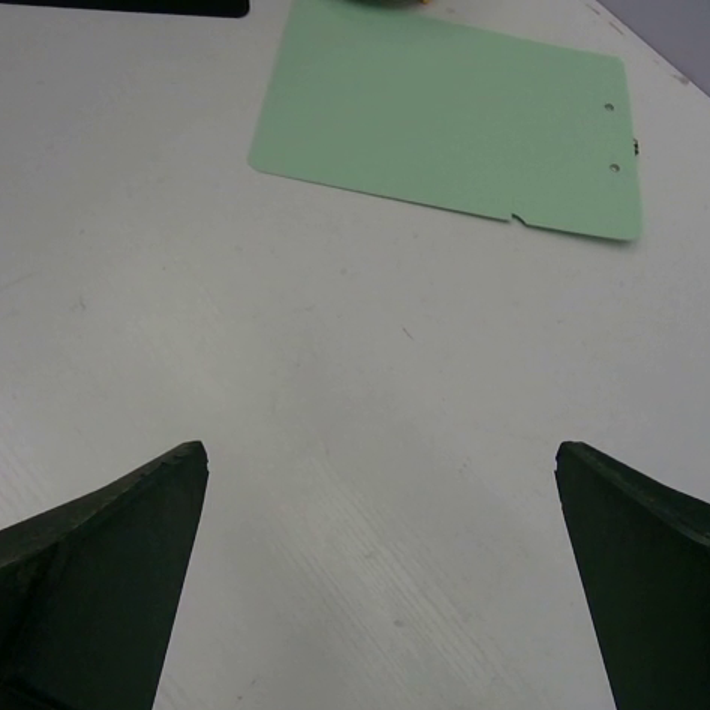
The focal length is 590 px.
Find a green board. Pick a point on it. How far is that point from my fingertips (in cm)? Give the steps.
Where the fingertips would meet: pixel (380, 457), depth ≈ 14.9 cm
Green board: pixel (400, 104), depth ≈ 48.5 cm
Forward = object depth - fingertip depth = 48.5 - 14.9 = 33.6 cm
Right of the fingertips ≈ 1.1 cm
Down from the fingertips ≈ -23.8 cm
Straight-line distance = √(forward² + right² + down²) = √(33.6² + 1.1² + (-23.8)²) = 41.2 cm
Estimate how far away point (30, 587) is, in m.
0.075
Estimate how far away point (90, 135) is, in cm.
41.7
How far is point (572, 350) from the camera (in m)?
0.416
